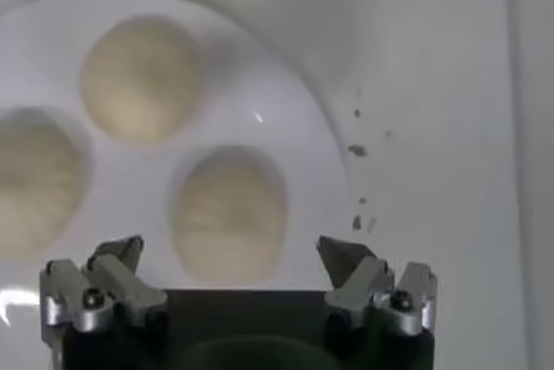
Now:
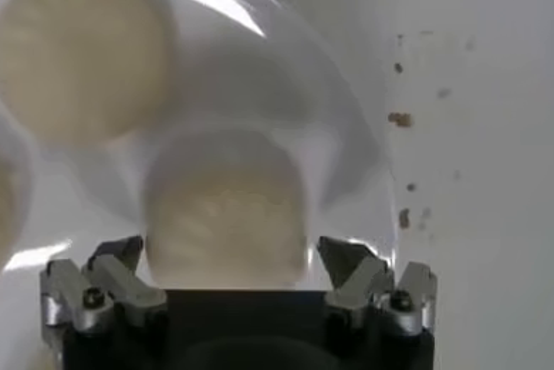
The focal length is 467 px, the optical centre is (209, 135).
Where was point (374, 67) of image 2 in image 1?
[340, 111]
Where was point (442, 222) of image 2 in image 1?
[384, 228]
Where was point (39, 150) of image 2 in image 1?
[98, 145]
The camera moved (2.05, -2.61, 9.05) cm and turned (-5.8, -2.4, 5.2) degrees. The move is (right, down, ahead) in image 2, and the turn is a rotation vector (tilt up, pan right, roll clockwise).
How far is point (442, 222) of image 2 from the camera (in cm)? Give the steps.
In image 1: (384, 228)
Lens distortion: small
With the camera's turn undone = (384, 228) rotated by (5.8, 2.4, -5.2) degrees = (410, 164)
Disparity in y = 164 - 222 = -58 px
Pixels from centre = 164 - 135 = 29 px
Depth = (focal length * move down - pixels from centre * move ahead) / disparity = (467 * (-2.61) - 29 * 9.05) / (-58) = (-1218.87 - 262.45) / (-58) = -1481.32 / (-58) = 25.5 cm
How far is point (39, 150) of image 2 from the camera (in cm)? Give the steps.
In image 1: (98, 145)
Lens distortion: small
With the camera's turn undone = (98, 145) rotated by (5.8, 2.4, -5.2) degrees = (117, 107)
Disparity in x = 117 - 39 = 78 px
Pixels from centre = 117 - 209 = -92 px
Depth = (focal length * move right - pixels from centre * move ahead) / disparity = (467 * 2.05 - (-92) * 9.05) / 78 = (957.35 - (-832.6)) / 78 = 1789.95 / 78 = 22.9 cm
